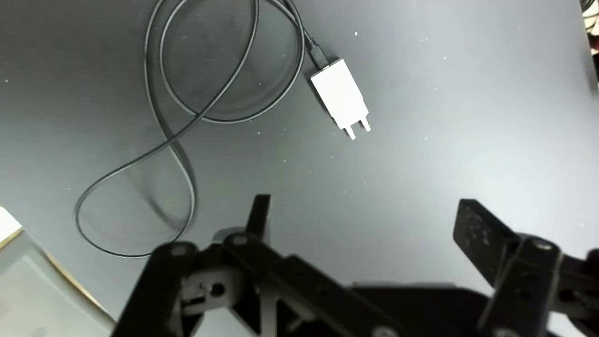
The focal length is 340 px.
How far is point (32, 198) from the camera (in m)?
0.435
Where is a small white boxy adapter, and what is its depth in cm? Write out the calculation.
Location: (333, 82)
Edges: (325, 67), (355, 123)
Size in the image = sqrt((355 - 325)^2 + (123 - 67)^2) = 64 px
Physical size ≈ 6.8 cm
Distance = focal length * physical size / size in the image = 340 * 6.8 / 64 = 36.1 cm
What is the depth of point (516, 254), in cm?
10.6
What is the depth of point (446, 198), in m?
0.434
